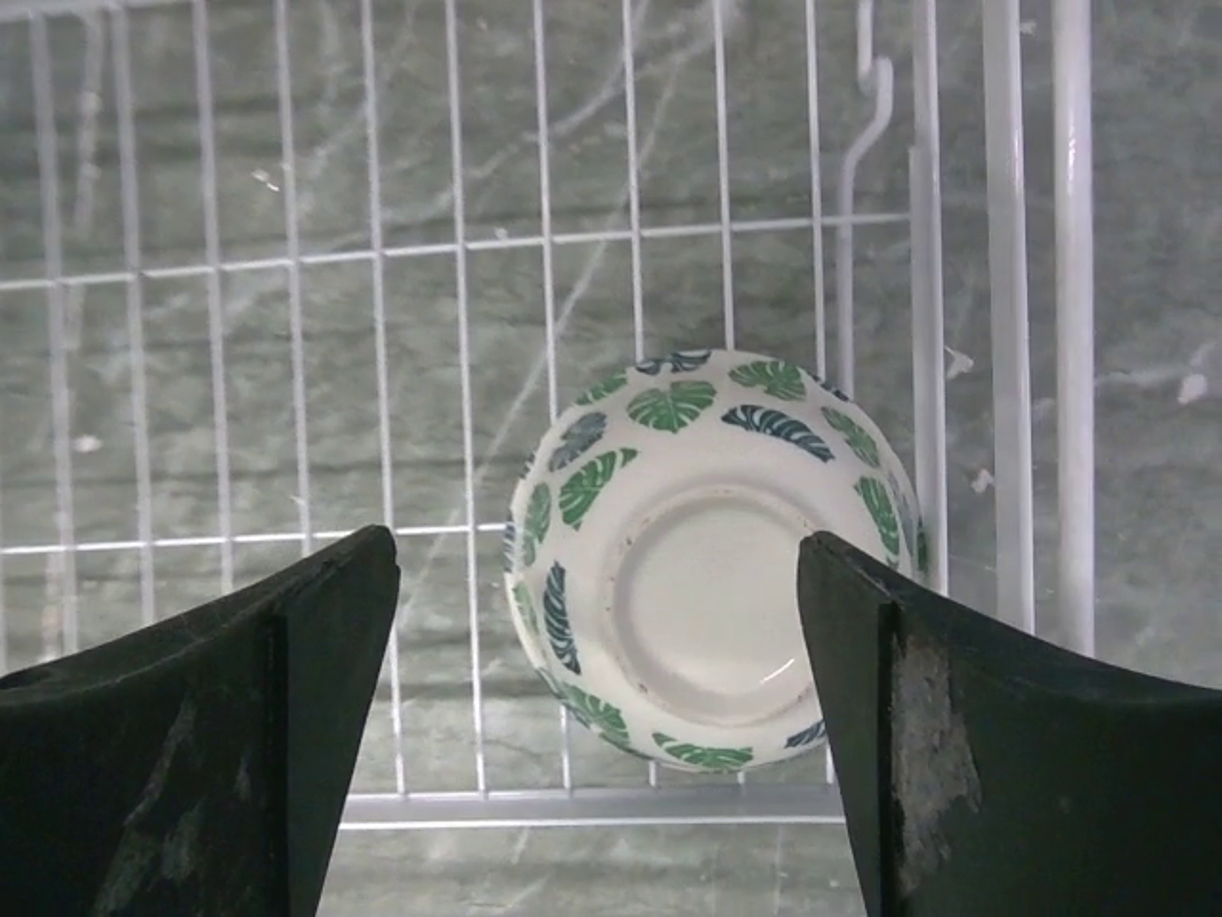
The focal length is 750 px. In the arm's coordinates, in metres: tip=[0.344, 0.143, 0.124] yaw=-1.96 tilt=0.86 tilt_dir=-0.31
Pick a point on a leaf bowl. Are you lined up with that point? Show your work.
Leaf bowl: pixel (663, 505)
Going straight down, the gripper lands at: (620, 524)
Gap right in the picture ≈ 0.010 m
Gap up in the picture ≈ 0.005 m
Picture right, in the arm's axes = (cos(yaw), sin(yaw)) = (cos(-1.96), sin(-1.96)) = (-0.379, -0.925)
Picture up, in the arm's axes = (-sin(yaw), cos(yaw)) = (0.925, -0.379)
Move = gap right * picture right + gap up * picture up = 0.010 * (-0.379, -0.925) + 0.005 * (0.925, -0.379) = (0.001, -0.011) m
Goal = tip + move = (0.344, 0.143) + (0.001, -0.011) = (0.345, 0.132) m
Distance to move = sqrt(0.001^2 + (-0.011)^2) = 0.011 m
Lined up (within 0.02 m)? 0.011 < 0.02, so yes
